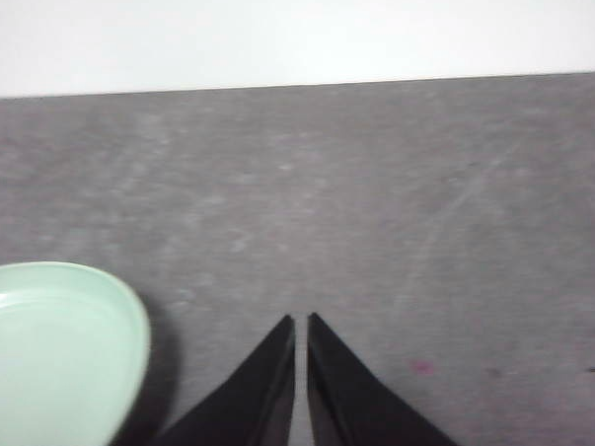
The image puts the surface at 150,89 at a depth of 68.4 centimeters.
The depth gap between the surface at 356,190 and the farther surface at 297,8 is 19.3 centimeters.
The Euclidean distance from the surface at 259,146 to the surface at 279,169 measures 6.4 centimeters.
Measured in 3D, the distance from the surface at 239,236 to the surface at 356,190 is 11.9 centimeters.
